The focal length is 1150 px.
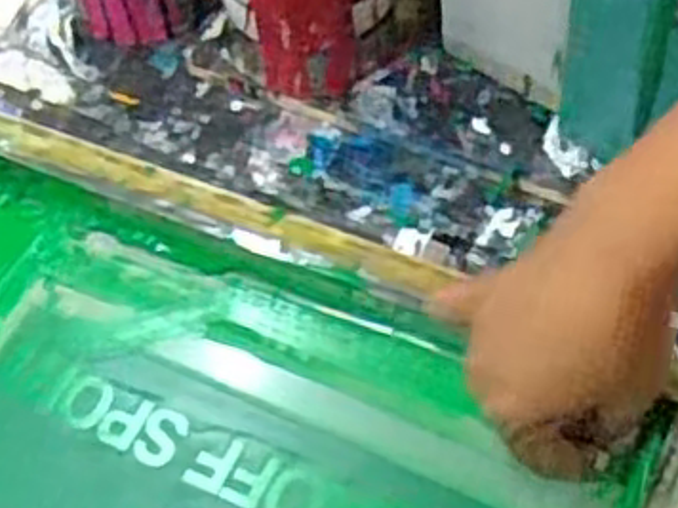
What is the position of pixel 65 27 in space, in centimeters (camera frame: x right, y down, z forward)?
(-19.4, -16.1, 81.8)

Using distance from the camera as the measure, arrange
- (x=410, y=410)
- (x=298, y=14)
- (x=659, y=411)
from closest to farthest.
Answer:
(x=659, y=411) < (x=410, y=410) < (x=298, y=14)

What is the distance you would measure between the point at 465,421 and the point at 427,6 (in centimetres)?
32.7

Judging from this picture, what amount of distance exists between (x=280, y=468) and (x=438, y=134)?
0.794ft

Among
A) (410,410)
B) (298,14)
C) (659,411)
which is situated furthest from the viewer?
(298,14)

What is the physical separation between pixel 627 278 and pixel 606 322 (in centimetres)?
1.9

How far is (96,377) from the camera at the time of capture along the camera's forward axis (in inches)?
25.49

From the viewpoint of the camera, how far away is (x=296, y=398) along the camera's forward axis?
61.8 cm

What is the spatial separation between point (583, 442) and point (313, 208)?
0.253 metres

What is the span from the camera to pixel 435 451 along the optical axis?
23.08 inches

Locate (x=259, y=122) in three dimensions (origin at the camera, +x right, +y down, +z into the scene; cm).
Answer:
(-5.2, -8.7, 75.9)

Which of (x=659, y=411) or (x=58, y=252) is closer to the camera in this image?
(x=659, y=411)

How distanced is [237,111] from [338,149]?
7.7 cm

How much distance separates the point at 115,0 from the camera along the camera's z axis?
77.4 cm

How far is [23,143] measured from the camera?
0.700 m

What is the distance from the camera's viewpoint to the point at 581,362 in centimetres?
44.1

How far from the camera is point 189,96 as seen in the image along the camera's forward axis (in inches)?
30.63

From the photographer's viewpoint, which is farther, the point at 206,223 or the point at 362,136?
the point at 362,136

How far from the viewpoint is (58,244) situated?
70.3 cm

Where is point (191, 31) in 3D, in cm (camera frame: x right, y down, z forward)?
(-10.1, -15.3, 79.2)

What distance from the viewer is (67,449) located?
629mm

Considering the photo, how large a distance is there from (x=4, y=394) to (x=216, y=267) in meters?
0.137
